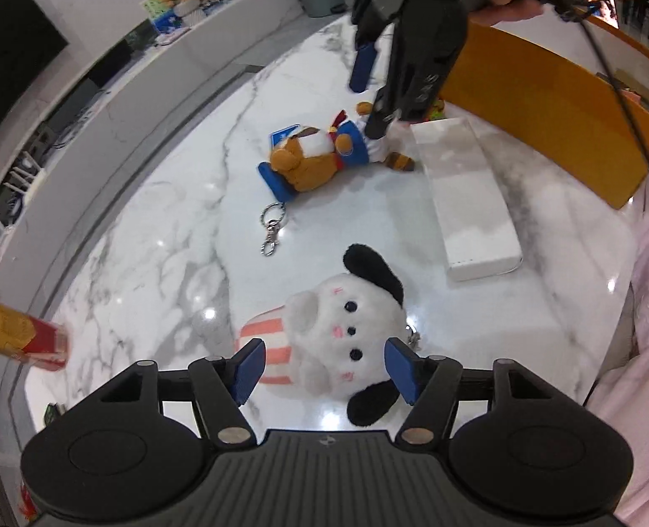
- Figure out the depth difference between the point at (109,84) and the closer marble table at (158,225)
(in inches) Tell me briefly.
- Roughly 32.5 inches farther from the camera.
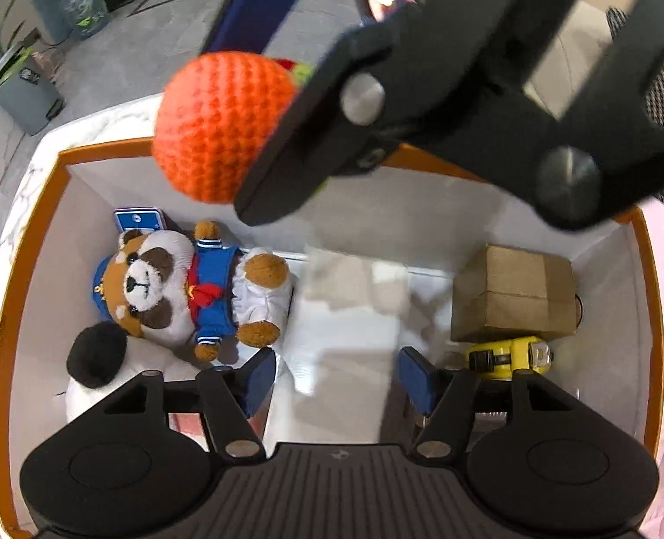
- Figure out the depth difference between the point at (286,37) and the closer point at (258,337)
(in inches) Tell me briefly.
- Roughly 29.0 inches farther from the camera.
